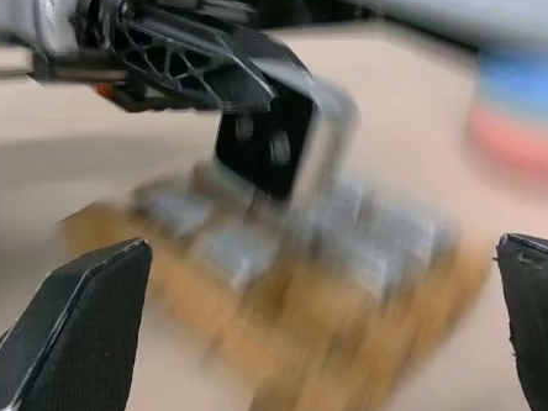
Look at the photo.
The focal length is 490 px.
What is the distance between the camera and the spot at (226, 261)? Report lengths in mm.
234

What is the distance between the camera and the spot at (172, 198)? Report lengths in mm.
271

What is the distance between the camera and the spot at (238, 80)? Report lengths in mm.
155

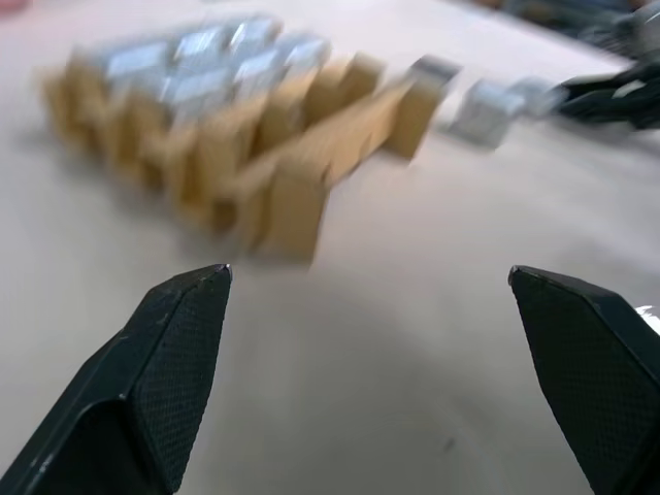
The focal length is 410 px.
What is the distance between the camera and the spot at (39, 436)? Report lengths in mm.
52

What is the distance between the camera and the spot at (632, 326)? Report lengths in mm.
65

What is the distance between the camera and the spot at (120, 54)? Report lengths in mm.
214

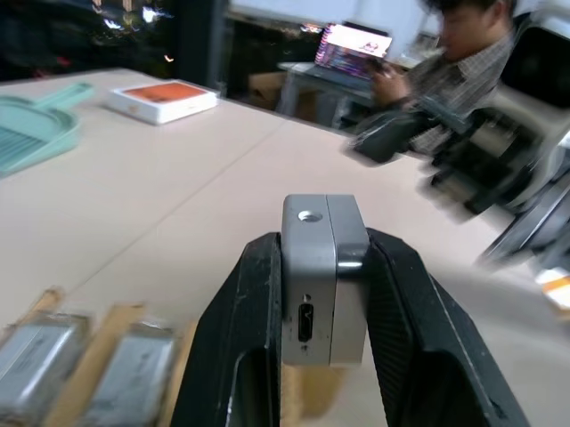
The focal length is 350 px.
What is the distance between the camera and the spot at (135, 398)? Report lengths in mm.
146

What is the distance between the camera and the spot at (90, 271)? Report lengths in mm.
258

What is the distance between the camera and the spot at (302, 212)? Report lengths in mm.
98

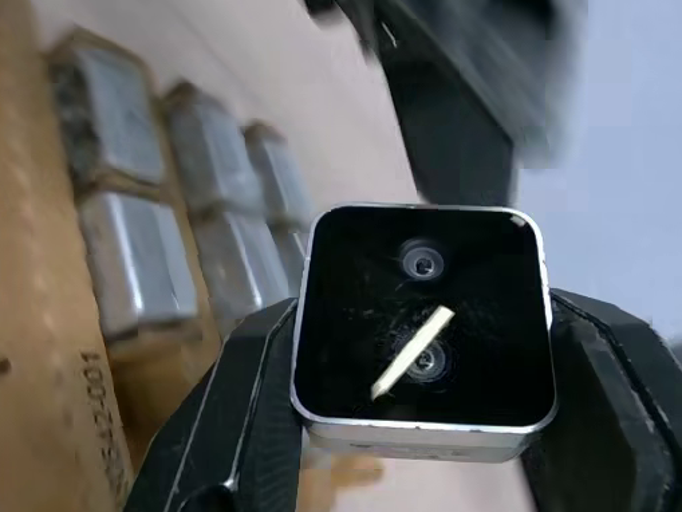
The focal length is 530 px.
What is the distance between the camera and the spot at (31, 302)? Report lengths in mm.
130

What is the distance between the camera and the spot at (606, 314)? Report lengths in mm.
81

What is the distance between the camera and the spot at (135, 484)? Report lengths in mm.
61

